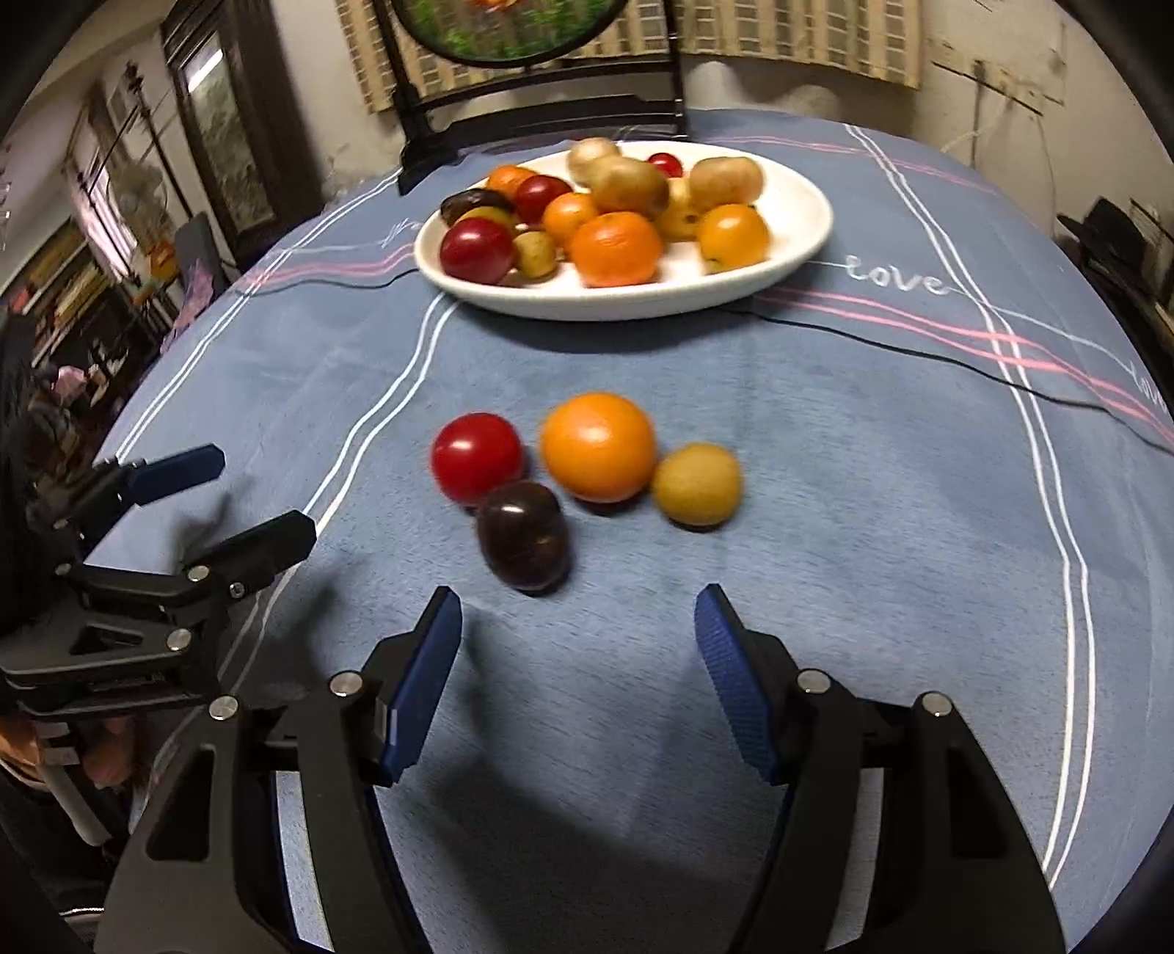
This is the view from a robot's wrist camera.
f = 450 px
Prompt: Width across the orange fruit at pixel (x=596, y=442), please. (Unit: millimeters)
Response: 36 mm

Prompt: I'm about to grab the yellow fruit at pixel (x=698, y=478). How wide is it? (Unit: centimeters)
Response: 2.7 cm

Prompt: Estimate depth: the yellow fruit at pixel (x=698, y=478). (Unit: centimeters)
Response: 12.7 cm

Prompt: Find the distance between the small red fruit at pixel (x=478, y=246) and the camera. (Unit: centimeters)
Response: 19.3 cm

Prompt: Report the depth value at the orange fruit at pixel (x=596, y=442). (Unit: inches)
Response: 5.1 in

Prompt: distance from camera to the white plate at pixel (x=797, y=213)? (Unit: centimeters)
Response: 21.6 cm

